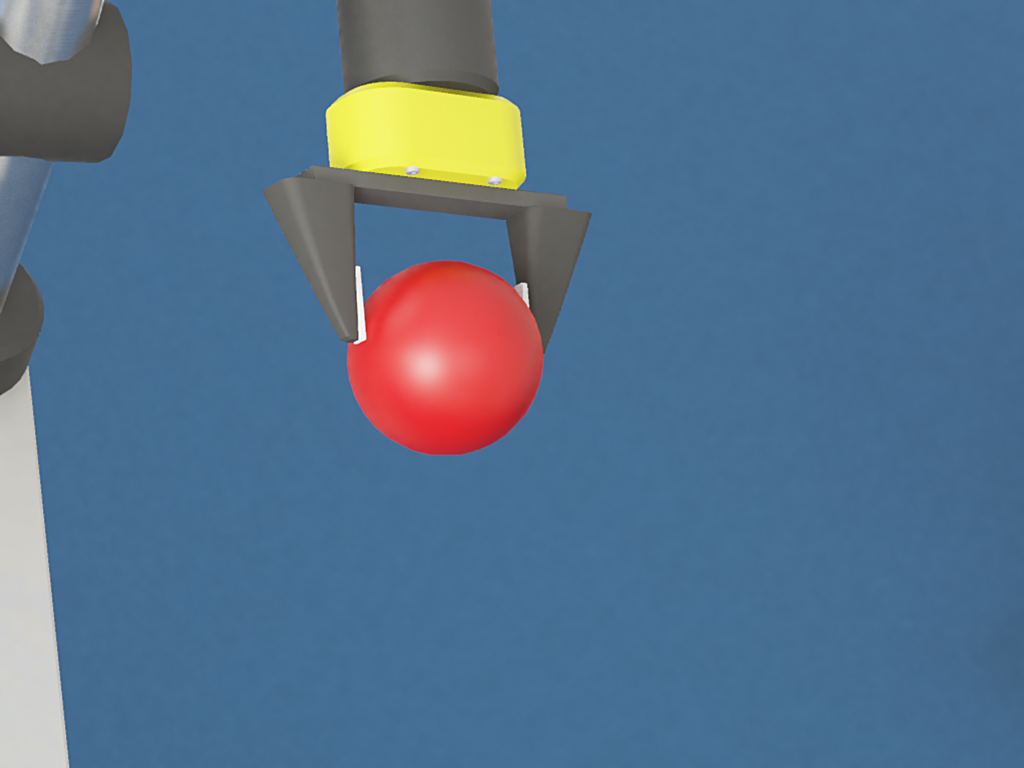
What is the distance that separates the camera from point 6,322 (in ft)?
5.106

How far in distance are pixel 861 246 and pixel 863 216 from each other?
0.052m

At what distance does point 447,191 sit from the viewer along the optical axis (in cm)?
112.2

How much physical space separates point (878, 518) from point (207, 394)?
635 mm

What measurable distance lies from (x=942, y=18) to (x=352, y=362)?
2.630 meters

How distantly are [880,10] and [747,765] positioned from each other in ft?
3.966

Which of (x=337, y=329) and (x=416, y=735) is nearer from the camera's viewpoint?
(x=337, y=329)

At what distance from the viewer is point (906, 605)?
2.887 metres

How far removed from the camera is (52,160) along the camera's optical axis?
148.8 centimetres

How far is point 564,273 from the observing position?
1.145 m

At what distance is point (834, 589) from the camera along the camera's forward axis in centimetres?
286.7

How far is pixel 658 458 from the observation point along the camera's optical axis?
2.910 m

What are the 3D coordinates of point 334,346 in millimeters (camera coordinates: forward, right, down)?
(2860, -156, -33)

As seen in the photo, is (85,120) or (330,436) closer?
(85,120)

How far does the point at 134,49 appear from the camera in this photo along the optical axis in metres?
3.066

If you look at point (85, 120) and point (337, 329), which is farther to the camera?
point (85, 120)

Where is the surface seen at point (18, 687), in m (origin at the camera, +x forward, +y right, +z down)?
(1.441, -0.218, 0.134)

